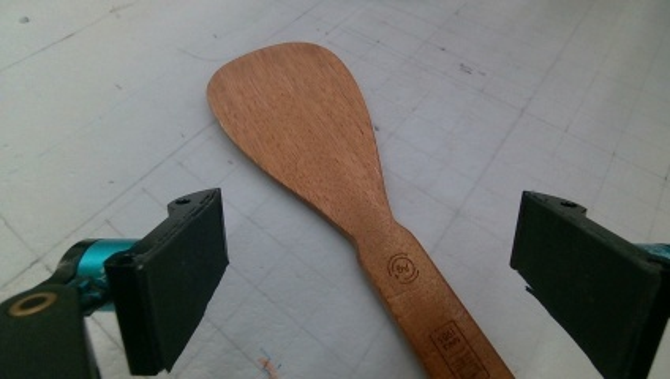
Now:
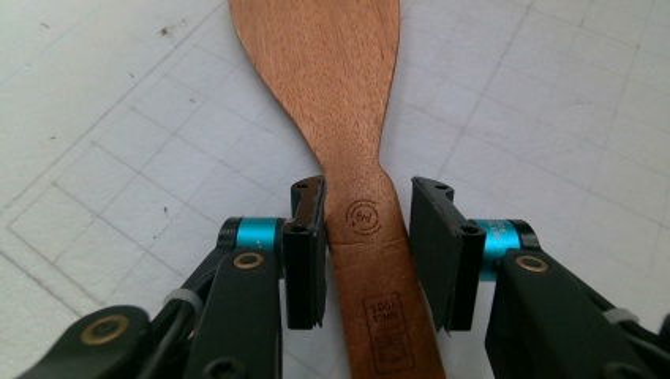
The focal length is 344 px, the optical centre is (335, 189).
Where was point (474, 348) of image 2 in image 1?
out of view
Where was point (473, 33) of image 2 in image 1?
[473, 128]
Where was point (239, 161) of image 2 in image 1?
[264, 219]
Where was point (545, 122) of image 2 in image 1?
hidden
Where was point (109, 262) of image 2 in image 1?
hidden
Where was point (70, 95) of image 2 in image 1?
[130, 147]
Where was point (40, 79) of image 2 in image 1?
[108, 131]
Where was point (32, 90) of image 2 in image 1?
[100, 140]
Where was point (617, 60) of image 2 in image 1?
[595, 164]
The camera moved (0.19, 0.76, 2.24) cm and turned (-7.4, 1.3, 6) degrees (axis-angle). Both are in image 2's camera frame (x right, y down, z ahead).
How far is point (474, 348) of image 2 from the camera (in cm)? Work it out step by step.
In image 1: out of view, so can't triangulate
Depth by eye ≈ 10.1 cm
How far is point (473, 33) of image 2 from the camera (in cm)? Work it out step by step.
In image 1: (473, 128)
Lens distortion: small
Corrected for the turn = (473, 128) rotated by (7.4, -1.3, -6) degrees = (459, 67)
Shift in y = 67 − 33 = 34 px
Pixels from centre = 67 − 189 = -122 px
Depth = (focal length × move down − pixels from centre × move ahead) / shift = (344 × 0.76 − (-122) × 2.24) / 34 = (261.44 − (-273.28)) / 34 = 534.72 / 34 = 15.7 cm
